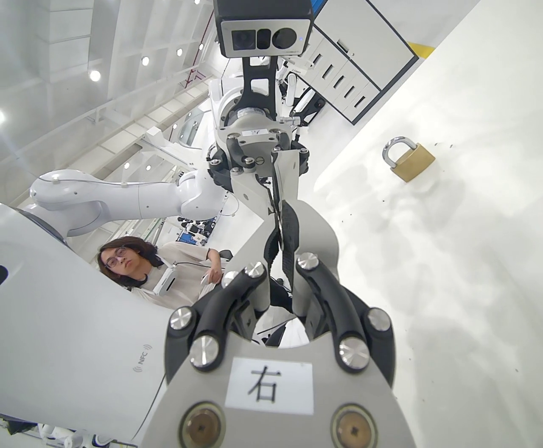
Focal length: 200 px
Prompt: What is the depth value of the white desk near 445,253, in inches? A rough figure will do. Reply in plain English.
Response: From where the picture was taken, the white desk near 445,253 is about 8 in away.

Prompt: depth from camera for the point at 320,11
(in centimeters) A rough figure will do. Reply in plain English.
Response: The point at 320,11 sits 146 cm from the camera.

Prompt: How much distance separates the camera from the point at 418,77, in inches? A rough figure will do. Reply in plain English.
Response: The range from the camera to the point at 418,77 is 14 in.

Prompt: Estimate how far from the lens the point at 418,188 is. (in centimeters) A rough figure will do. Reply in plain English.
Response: The depth of the point at 418,188 is 26 cm.

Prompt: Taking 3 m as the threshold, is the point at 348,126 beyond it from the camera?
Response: no

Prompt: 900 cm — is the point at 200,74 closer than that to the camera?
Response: yes

